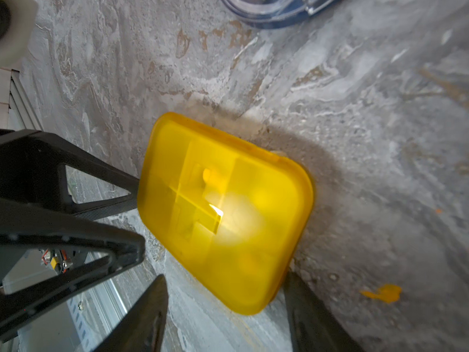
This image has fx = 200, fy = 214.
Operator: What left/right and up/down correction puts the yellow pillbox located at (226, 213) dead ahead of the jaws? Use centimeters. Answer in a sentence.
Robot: To point right at the yellow pillbox located at (226, 213), I need to shift 0.2 cm left and 3.2 cm up.
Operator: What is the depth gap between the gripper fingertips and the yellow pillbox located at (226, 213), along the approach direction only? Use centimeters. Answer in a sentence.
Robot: Ignoring sideways offset, the yellow pillbox located at (226, 213) is ahead of the fingertips along the approach axis by 1.1 cm.
